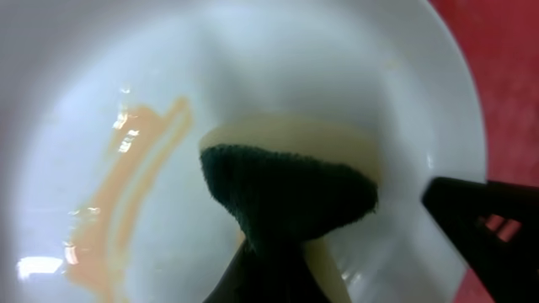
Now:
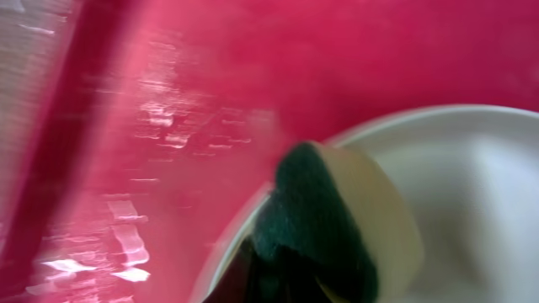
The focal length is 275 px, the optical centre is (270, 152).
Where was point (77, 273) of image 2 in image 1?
out of view
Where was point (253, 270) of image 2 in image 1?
on the gripper
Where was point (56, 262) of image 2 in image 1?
out of view
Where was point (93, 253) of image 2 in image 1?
out of view
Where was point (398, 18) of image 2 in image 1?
out of view
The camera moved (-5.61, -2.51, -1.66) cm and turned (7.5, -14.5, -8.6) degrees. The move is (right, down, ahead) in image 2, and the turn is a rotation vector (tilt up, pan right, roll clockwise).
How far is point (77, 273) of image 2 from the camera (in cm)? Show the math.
Match in image 1: out of view, so can't triangulate
Depth by eye: about 10.5 cm
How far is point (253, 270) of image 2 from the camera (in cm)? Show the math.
Match in image 1: it moves with the camera, so can't triangulate
Depth by eye: about 7.2 cm
